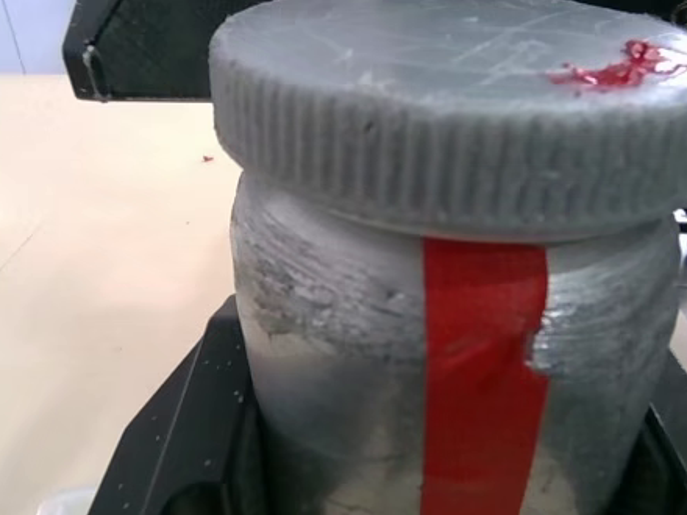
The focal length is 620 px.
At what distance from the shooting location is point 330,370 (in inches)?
2.20

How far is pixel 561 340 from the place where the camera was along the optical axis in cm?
5.3

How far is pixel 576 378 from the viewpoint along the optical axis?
2.13 inches

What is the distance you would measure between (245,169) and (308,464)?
30 millimetres

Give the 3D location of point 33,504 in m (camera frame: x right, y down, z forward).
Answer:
(-0.114, 0.091, 0.229)

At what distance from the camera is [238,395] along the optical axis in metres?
0.07

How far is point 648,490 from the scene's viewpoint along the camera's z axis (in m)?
0.06

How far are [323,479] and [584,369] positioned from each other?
27 millimetres

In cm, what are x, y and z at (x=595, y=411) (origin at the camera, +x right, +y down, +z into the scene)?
(2.3, 1.4, 5.6)

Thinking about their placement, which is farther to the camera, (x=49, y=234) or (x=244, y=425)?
(x=49, y=234)

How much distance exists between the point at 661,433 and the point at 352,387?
32 millimetres

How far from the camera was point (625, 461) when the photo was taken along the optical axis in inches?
2.44

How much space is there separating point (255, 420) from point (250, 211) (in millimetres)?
23

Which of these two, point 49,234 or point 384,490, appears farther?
point 49,234

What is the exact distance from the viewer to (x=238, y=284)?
0.204 ft

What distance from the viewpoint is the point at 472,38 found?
0.06 m

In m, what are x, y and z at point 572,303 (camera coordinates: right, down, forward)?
(0.020, 0.004, 0.053)

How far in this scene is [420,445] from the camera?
5.6 centimetres

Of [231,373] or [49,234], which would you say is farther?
[49,234]
